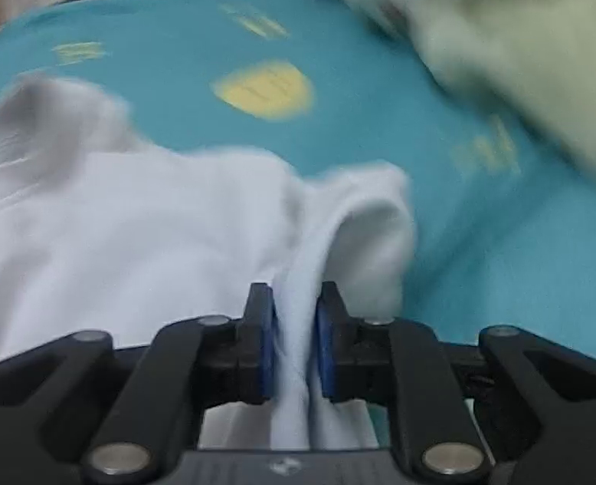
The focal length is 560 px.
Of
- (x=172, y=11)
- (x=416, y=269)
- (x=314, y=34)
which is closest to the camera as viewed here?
(x=416, y=269)

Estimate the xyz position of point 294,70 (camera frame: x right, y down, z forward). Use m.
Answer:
(-0.003, -0.137, 0.441)

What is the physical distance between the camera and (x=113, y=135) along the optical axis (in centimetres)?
24.0

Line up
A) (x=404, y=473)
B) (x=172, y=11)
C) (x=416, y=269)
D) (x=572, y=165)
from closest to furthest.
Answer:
(x=404, y=473) < (x=416, y=269) < (x=572, y=165) < (x=172, y=11)

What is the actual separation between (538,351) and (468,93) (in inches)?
12.93

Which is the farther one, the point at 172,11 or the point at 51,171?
the point at 172,11

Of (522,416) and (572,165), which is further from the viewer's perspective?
(572,165)

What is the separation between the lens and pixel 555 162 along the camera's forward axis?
0.303 m

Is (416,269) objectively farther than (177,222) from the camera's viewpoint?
Yes

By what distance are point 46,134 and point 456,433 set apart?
22.8 centimetres

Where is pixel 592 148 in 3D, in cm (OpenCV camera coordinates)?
(16.9, -4.8, 29.2)

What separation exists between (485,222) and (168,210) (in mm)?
158

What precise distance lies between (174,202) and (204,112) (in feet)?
0.651

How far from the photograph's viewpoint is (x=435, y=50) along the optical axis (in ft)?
1.290

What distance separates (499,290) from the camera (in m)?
0.245

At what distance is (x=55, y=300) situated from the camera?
0.567 ft

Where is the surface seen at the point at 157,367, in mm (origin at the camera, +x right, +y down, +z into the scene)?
(-20, 19, 81)

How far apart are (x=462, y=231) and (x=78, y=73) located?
0.366 meters

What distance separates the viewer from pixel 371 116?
1.213 feet

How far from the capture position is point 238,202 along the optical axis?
19.9cm

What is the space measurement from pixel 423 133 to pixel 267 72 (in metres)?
0.155

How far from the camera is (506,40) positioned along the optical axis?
324 mm

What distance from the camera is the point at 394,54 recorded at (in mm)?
452
